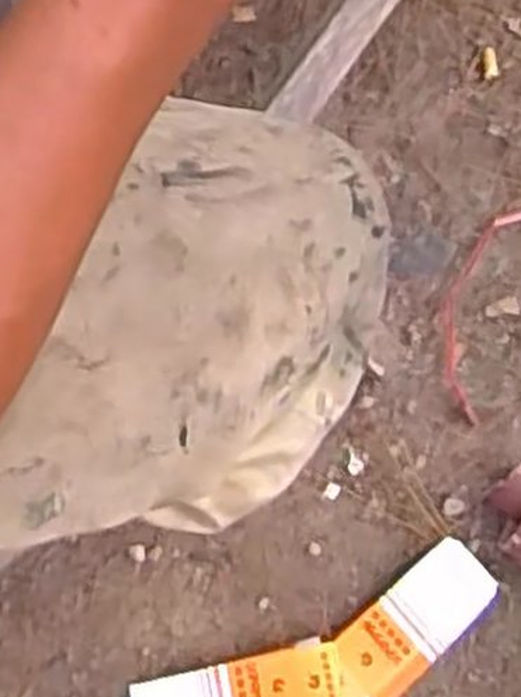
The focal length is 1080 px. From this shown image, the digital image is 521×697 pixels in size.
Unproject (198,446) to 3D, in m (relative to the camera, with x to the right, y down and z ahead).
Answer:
(-0.026, 0.041, 0.461)

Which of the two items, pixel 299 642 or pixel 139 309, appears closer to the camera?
pixel 139 309

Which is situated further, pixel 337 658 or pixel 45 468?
pixel 337 658

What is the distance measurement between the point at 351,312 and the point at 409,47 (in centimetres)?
33.9

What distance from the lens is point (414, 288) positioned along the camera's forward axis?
29.50 inches

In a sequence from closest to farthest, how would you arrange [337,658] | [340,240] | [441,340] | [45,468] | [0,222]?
[0,222], [45,468], [340,240], [337,658], [441,340]

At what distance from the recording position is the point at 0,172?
0.305 m

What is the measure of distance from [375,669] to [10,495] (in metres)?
0.317

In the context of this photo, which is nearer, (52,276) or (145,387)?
(52,276)

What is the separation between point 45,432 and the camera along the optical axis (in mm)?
426

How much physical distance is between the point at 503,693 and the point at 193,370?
34.9cm

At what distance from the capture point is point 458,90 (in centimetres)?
79.6

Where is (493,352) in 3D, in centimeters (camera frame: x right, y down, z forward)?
(16.0, 0.2, 73.2)

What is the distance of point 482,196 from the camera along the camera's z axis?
30.28 inches

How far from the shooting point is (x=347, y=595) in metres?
0.688

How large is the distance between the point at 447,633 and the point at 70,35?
468 mm

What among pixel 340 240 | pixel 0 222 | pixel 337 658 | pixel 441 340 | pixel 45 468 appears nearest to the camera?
pixel 0 222

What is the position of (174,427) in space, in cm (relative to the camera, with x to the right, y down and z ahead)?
(-3.5, 3.3, 45.1)

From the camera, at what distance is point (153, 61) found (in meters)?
0.315

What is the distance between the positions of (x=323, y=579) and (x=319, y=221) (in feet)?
0.897

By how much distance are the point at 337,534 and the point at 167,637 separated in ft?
0.406

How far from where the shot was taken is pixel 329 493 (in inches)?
27.84

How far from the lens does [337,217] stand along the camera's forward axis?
1.710ft
